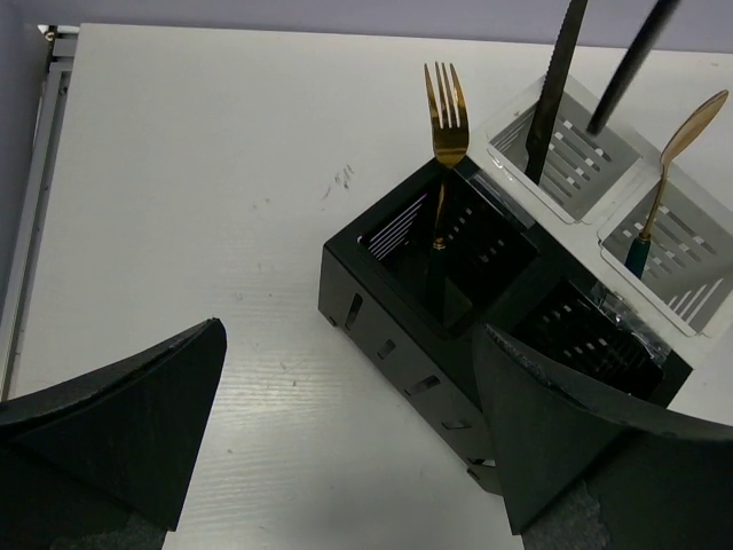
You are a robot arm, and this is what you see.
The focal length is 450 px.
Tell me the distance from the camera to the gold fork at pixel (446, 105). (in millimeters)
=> I'd estimate 252 millimeters.
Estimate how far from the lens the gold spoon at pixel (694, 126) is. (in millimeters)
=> The camera is 254 millimeters from the gold spoon at pixel (694, 126).
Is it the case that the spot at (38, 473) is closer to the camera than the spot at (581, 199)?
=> yes
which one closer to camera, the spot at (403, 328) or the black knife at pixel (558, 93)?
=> The spot at (403, 328), it seems.
